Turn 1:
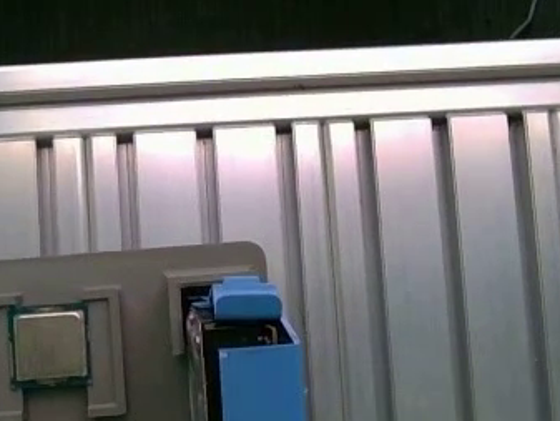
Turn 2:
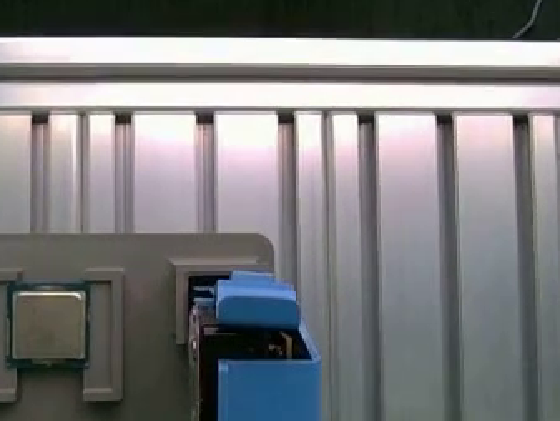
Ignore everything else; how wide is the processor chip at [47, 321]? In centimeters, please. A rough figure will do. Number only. 3
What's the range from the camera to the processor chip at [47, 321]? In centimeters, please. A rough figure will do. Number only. 29
